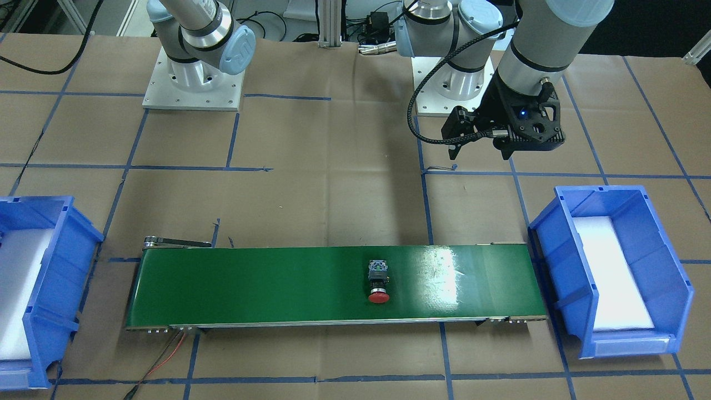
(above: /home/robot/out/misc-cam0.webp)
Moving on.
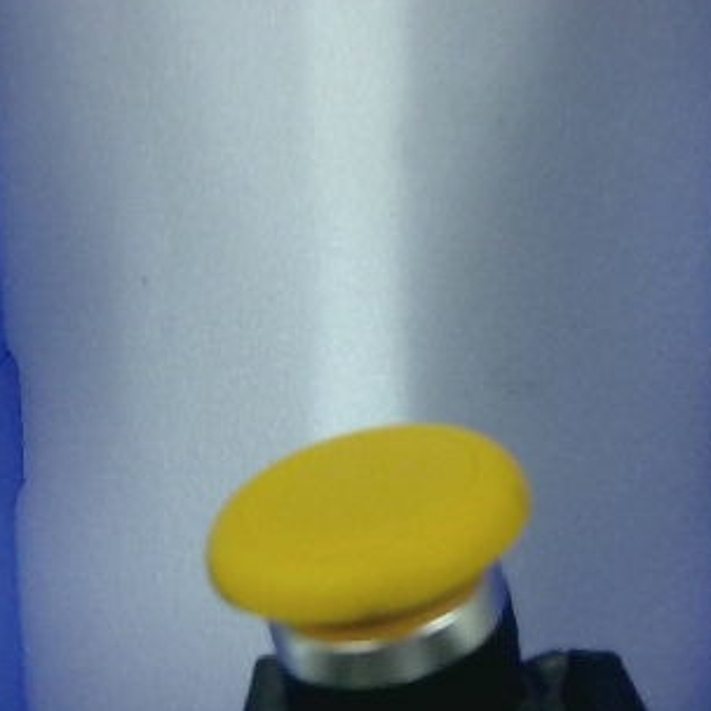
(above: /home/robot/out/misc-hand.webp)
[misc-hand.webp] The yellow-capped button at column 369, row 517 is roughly four centimetres across.
